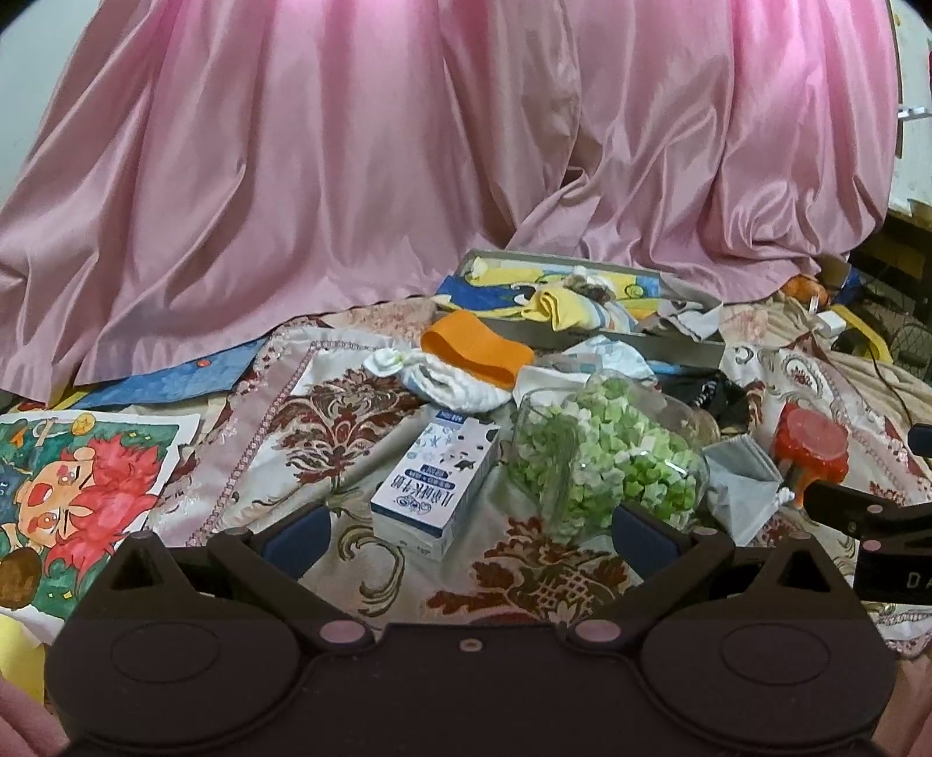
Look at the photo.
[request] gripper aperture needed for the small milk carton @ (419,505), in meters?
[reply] 0.056 meters
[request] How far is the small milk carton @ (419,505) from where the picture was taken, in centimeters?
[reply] 27.3 centimeters
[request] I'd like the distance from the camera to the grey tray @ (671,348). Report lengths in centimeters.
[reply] 46.2 centimeters
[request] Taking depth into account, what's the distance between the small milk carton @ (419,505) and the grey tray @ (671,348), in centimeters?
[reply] 34.8 centimeters
